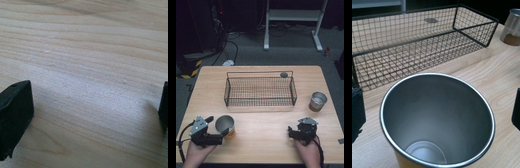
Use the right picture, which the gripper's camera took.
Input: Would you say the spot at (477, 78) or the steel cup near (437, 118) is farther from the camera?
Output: the spot at (477, 78)
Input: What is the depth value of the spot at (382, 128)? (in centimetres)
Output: ~9.5 cm
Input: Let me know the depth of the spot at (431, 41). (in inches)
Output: ~17.0 in
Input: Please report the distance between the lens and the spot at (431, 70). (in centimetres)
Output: ~33.1 cm
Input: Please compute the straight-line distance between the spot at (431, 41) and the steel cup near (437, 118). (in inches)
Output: ~12.0 in
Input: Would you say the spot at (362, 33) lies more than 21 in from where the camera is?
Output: no
